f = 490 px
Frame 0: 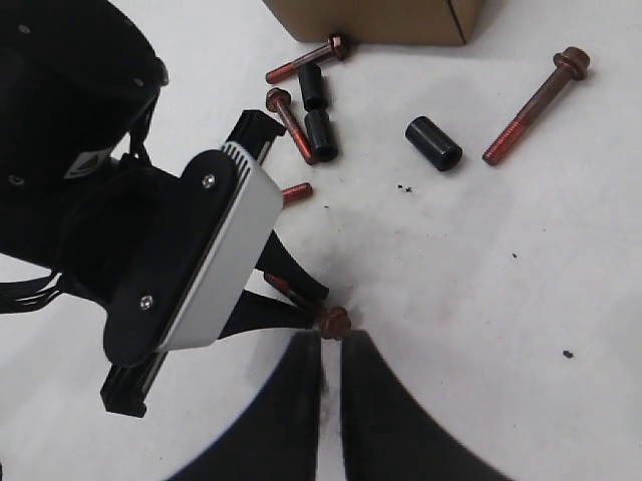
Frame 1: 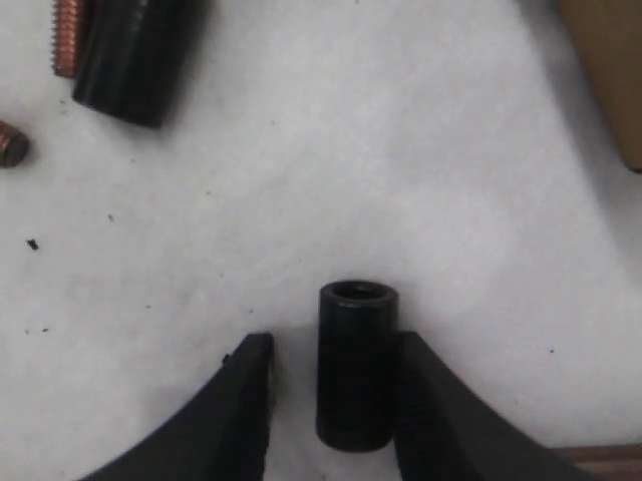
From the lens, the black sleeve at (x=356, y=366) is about 10.5 centimeters away.
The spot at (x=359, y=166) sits 11.8 centimeters from the camera.
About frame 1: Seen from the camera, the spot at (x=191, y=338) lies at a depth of 12.5 centimeters.
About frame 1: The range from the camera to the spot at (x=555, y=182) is 12.0 centimeters.
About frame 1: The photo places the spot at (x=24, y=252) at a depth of 11.9 centimeters.
